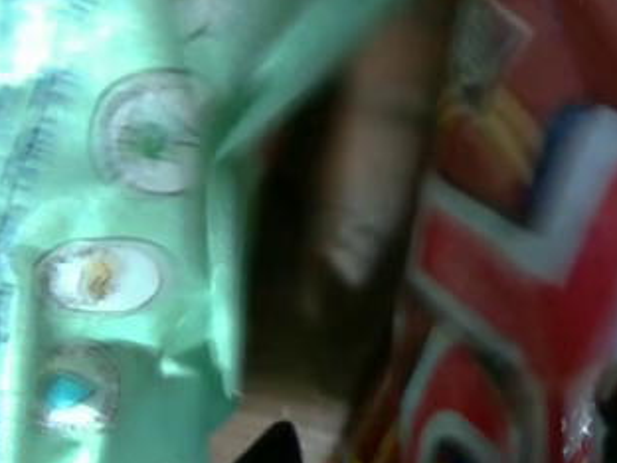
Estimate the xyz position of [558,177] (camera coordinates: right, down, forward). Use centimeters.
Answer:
(2.9, -0.6, 7.2)

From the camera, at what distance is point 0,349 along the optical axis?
101 millimetres

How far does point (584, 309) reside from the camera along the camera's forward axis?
73 millimetres

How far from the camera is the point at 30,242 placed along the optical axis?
0.096 meters

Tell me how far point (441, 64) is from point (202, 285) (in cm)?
4.7

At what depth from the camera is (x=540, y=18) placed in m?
0.070

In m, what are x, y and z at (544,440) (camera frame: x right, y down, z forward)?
(0.029, 0.026, 0.076)

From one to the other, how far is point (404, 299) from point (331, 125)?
0.086ft

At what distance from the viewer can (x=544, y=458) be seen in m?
0.076

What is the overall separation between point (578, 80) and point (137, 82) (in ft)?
0.184

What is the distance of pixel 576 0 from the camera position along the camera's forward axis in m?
0.068

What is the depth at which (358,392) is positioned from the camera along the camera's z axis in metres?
0.101

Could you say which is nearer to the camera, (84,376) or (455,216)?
(455,216)

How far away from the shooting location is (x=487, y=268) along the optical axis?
0.077 meters

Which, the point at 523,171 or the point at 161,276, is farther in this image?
the point at 161,276

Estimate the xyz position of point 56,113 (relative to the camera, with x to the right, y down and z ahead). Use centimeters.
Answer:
(-3.2, -1.5, 9.2)

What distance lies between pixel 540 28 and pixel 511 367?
4.1 centimetres

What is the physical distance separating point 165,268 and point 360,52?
4.1 cm

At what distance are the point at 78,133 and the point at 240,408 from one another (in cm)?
5.2

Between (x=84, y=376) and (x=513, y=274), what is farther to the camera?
(x=84, y=376)

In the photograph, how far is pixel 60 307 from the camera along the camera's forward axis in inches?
3.88
